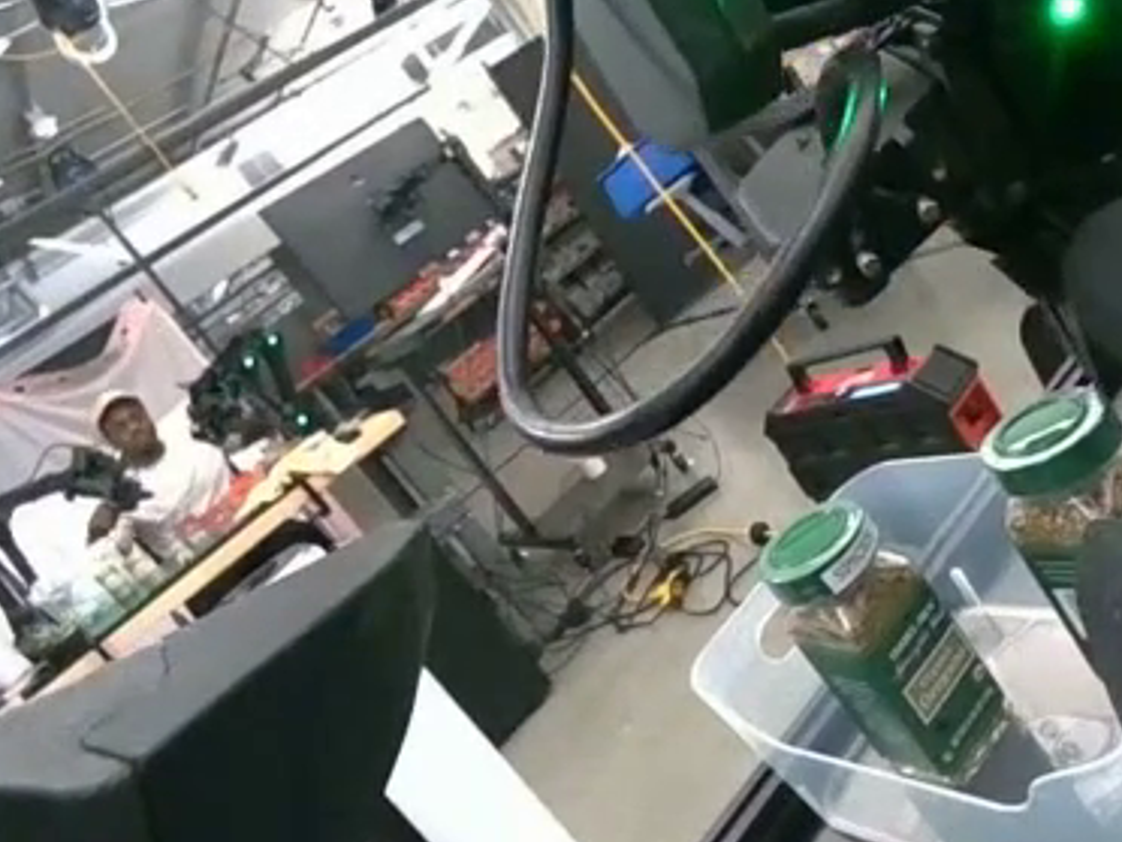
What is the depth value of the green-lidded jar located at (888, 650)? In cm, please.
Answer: Close to 34.3 cm.
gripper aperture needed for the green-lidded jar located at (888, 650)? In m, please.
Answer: Just about 0.052 m.
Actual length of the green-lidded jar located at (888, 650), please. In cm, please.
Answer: About 11.3 cm, I think.
